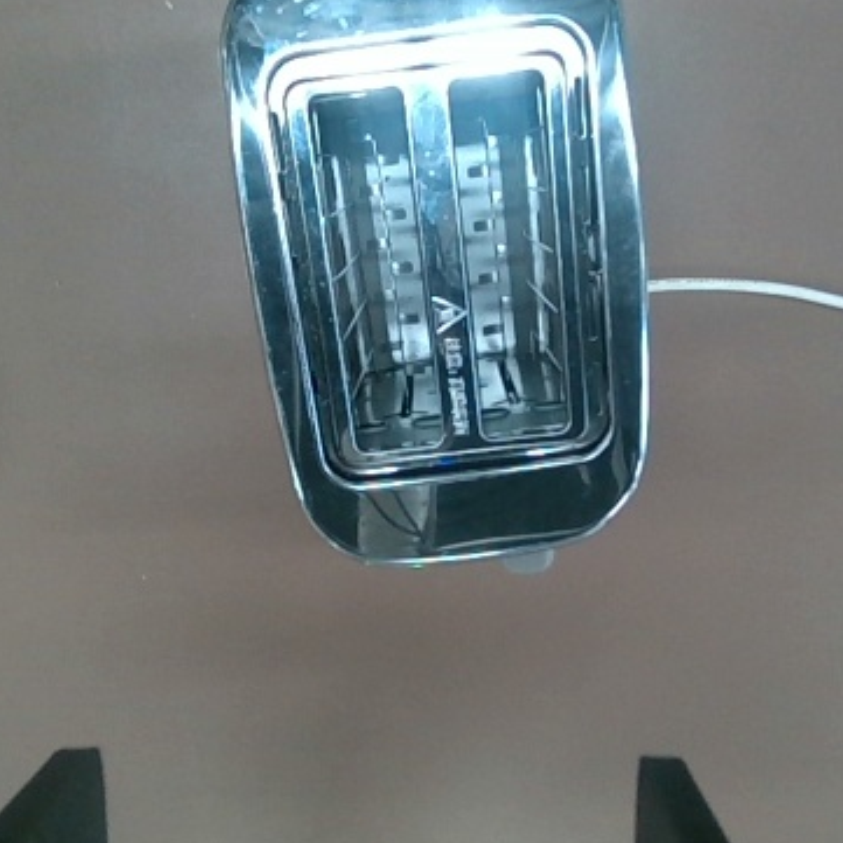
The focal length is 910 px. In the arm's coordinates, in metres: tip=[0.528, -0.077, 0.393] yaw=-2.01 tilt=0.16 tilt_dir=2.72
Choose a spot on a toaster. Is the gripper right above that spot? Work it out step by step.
Toaster: at (433, 234)
Where the gripper would land: (403, 453)
Gap right in the image ≈ 0.013 m
Gap up in the image ≈ 0.087 m
Image right, in the arm's axes = (cos(yaw), sin(yaw)) = (cos(-2.01), sin(-2.01)) = (-0.425, -0.905)
Image up, in the arm's axes = (-sin(yaw), cos(yaw)) = (0.905, -0.425)
Move = gap right × image right + gap up × image up = 0.013 × (-0.425, -0.905) + 0.087 × (0.905, -0.425) = (0.073, -0.049) m
New position = tip + move = (0.528, -0.077) + (0.073, -0.049) = (0.601, -0.126) m
Distance to move = √(0.073² + (-0.049)²) = 0.088 m
Lined up (within 0.02 m)? 0.088 ≥ 0.02, so no
